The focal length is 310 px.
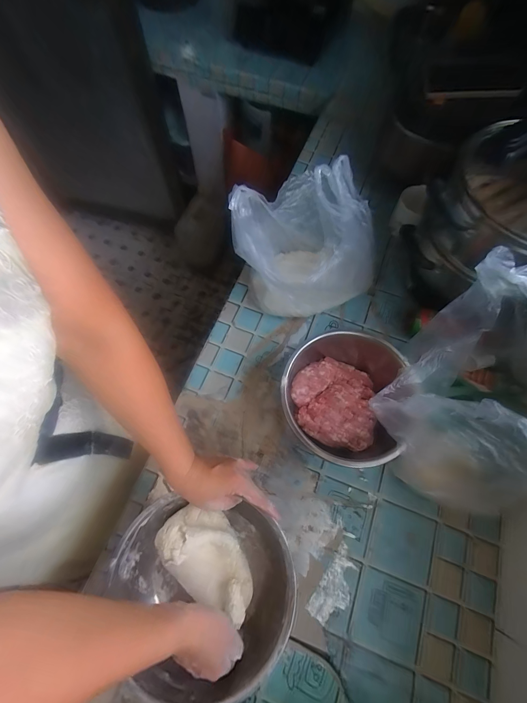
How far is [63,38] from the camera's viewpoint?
1.139 meters

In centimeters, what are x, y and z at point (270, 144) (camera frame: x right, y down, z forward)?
(2.5, -76.3, 113.8)

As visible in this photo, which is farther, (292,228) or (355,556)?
(292,228)

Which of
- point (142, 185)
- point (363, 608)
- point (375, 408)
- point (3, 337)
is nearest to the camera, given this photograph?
point (3, 337)

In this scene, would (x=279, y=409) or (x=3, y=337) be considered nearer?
(x=3, y=337)

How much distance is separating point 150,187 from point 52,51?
1.782ft

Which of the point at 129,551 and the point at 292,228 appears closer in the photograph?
the point at 129,551

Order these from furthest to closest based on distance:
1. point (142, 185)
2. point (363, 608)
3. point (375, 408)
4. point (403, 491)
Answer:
1. point (142, 185)
2. point (403, 491)
3. point (363, 608)
4. point (375, 408)

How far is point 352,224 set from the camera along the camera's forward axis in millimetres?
465

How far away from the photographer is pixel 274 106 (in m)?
1.034

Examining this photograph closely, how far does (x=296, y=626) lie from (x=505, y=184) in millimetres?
782

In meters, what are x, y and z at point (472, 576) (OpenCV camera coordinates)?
(0.322, 0.347, 0.475)

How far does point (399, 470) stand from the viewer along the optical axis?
45.7 cm

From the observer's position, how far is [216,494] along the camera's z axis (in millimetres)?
397

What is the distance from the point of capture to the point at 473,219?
42.5 cm

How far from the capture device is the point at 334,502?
505 millimetres

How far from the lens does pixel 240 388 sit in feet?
1.885

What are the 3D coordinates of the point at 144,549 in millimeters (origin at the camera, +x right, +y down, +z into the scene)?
(-173, 287, 447)

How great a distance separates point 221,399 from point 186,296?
3.564 feet

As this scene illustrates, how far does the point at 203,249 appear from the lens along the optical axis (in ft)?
5.300

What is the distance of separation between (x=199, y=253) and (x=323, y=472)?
1399mm

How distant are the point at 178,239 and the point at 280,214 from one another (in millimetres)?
1290

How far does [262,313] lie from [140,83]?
112.9 cm
